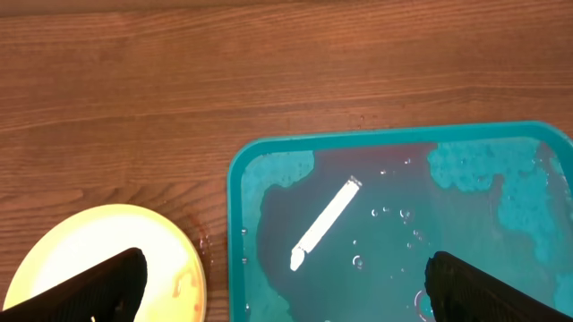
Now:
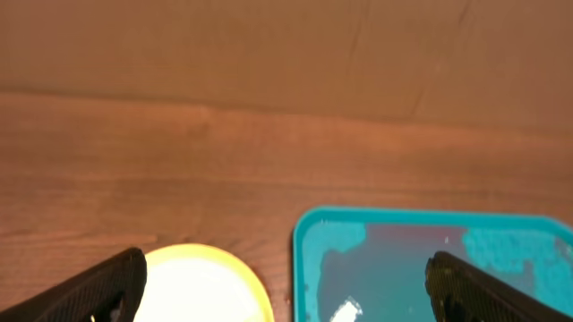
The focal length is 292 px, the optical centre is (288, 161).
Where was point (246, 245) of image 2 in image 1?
[180, 189]
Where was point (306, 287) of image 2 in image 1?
[244, 231]
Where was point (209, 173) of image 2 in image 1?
[132, 108]
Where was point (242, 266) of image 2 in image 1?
[166, 221]
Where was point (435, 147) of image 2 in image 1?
[416, 35]
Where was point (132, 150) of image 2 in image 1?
[37, 89]
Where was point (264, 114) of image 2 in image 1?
[194, 15]
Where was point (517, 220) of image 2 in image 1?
[499, 128]
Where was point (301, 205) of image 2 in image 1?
[241, 135]
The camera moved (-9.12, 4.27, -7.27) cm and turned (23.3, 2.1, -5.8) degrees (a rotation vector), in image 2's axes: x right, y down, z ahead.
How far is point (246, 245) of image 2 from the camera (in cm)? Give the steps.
Same point in image 1: (180, 189)
Lens distortion: small
Corrected for the turn = (180, 189) rotated by (-23.3, -2.1, 5.8) degrees = (144, 308)
Shift in x = 144 − 246 = -102 px
Pixels from centre = 144 − 288 = -144 px
Depth = (focal length × move right − pixels from centre × move ahead) / shift = (292 × (-9.12) − (-144) × (-7.27)) / (-102) = (-2663.04 − 1046.88) / (-102) = -3709.92 / (-102) = 36.4 cm
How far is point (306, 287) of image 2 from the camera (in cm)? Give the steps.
Same point in image 1: (244, 231)
Lens distortion: small
Corrected for the turn = (244, 231) rotated by (-23.3, -2.1, 5.8) degrees = (207, 373)
Shift in x = 207 − 306 = -99 px
Pixels from centre = 207 − 288 = -81 px
Depth = (focal length × move right − pixels from centre × move ahead) / shift = (292 × (-9.12) − (-81) × (-7.27)) / (-99) = (-2663.04 − 588.87) / (-99) = -3251.91 / (-99) = 32.8 cm
